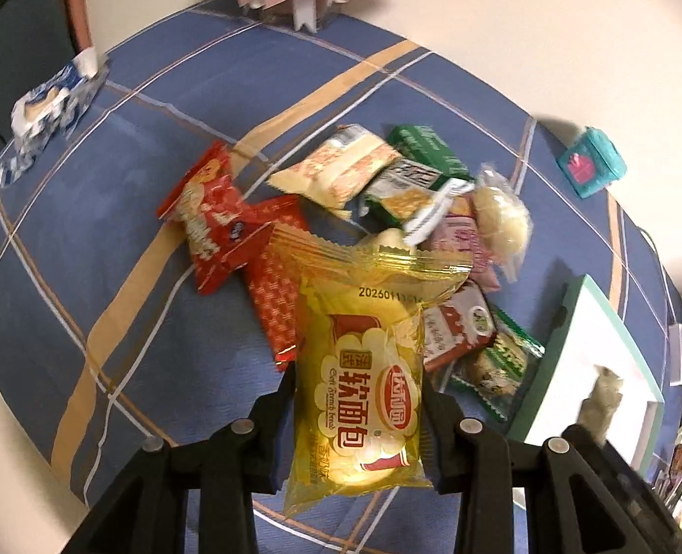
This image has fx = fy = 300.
[INFO] closer to viewer the green box @ 426,151 vs the yellow soft-bread packet @ 362,392: The yellow soft-bread packet
[INFO] estimated depth of the red patterned packet @ 274,294: 20 cm
[INFO] depth reading for the teal-rimmed white tray @ 563,320: 23 cm
[INFO] the cream-and-orange packet @ 339,170 distance to camera: 21 cm
[INFO] distant one of the brown-red packet @ 458,331, the small teal box @ 591,163: The small teal box
